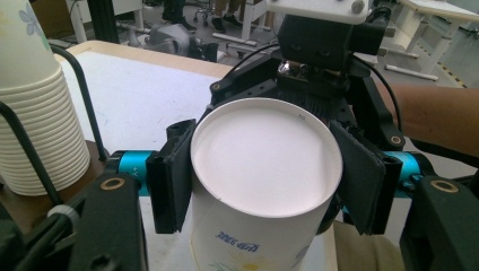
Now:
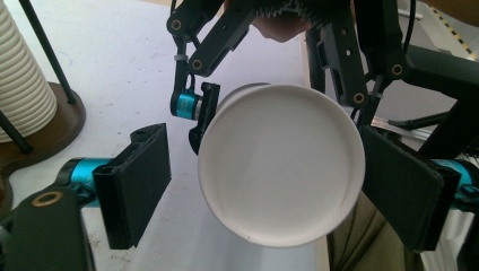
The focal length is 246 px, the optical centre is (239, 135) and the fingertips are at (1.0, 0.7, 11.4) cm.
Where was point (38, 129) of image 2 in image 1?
[71, 184]
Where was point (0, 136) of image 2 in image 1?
[38, 189]
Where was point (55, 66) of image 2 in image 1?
[94, 127]
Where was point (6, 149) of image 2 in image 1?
[40, 202]
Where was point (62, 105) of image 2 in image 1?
[94, 162]
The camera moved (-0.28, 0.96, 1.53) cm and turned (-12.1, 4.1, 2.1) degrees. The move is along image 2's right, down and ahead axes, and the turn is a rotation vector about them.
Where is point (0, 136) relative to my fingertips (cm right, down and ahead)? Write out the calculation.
Match in image 1: (38, 189)
Lens distortion: small
With the camera's turn undone = (38, 189) rotated by (12.1, -4.1, -2.1) degrees = (14, 146)
Disparity in x = 14 - 0 = 14 px
Pixels from centre = 14 - 239 = -225 px
Depth = (focal length × move right - pixels from centre × move ahead) / disparity = (246 × (-0.28) - (-225) × 1.53) / 14 = (-68.88 - (-344.25)) / 14 = 275.37 / 14 = 19.7 cm
Right of the camera ≈ -19.3 cm
Down from the camera ≈ 0.0 cm
From the fingertips = (right, down, depth) - fingertips = (-19.3, 0.0, 19.7) - (1.0, 0.7, 11.4) = (-20.3, -0.7, 8.3) cm
Between the fingers? no
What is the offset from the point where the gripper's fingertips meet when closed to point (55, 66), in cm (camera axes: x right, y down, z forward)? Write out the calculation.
Match in image 1: (94, 127)
Lens distortion: small, but the parallax is too slight for a reliable depth
Estimated depth ≈ 21.8 cm
Right of the camera ≈ -16.5 cm
Down from the camera ≈ -6.2 cm
From the fingertips = (right, down, depth) - fingertips = (-16.5, -6.2, 21.8) - (1.0, 0.7, 11.4) = (-17.5, -6.9, 10.4) cm
Between the fingers? no
